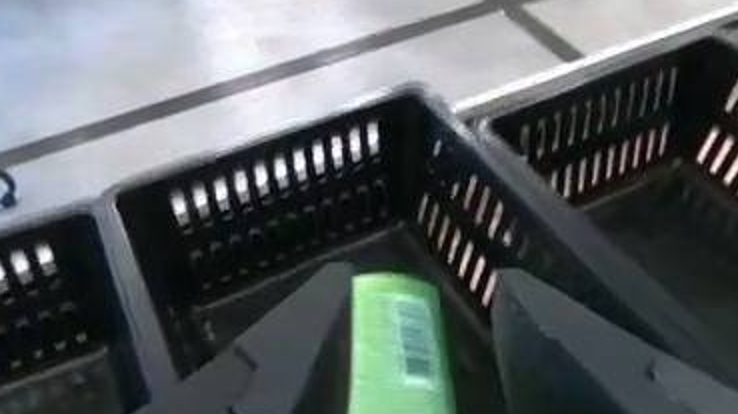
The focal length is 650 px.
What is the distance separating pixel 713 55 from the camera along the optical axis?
240 mm

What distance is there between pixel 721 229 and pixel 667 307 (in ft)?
0.35

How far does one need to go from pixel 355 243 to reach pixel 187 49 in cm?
178.2

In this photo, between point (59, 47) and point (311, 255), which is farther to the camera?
point (59, 47)

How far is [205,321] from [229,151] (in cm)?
5.9

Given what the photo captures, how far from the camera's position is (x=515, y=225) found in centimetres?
19.3

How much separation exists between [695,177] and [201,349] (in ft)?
0.65

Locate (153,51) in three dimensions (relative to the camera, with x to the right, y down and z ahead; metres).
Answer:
(-0.632, -0.456, 1.878)

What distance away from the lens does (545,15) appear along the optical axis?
6.296 ft

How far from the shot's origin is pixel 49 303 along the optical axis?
7.86 inches

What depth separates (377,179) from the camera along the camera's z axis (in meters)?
0.24

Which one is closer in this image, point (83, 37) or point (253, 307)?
point (253, 307)

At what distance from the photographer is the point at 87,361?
0.21m

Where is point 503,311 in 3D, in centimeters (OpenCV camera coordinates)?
(2.0, 1.6, 9.9)

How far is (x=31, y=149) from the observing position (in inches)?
62.24

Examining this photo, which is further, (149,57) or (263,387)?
(149,57)

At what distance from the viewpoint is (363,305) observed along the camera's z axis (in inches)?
7.67

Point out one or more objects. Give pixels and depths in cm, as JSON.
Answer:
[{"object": "green bottle", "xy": [399, 409], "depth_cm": 17.2}]
